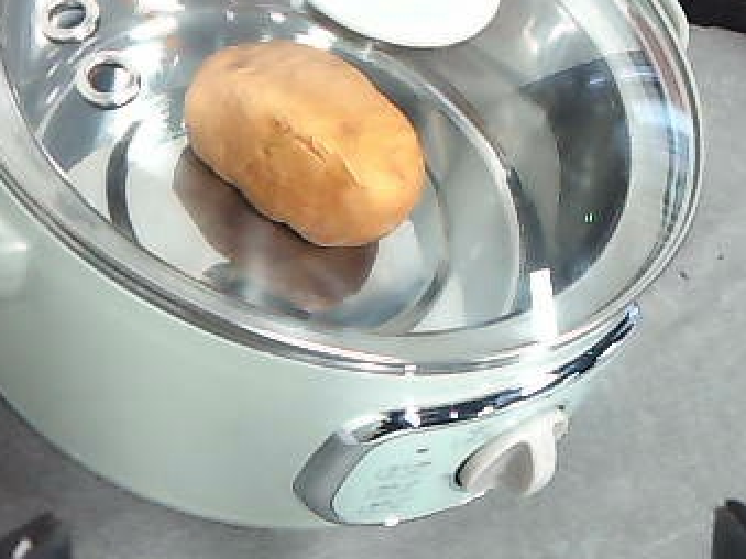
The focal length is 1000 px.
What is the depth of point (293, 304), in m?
0.376
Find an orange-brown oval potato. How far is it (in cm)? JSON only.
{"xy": [287, 119], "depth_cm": 34.2}
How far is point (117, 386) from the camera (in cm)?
27.9
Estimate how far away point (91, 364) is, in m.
0.278
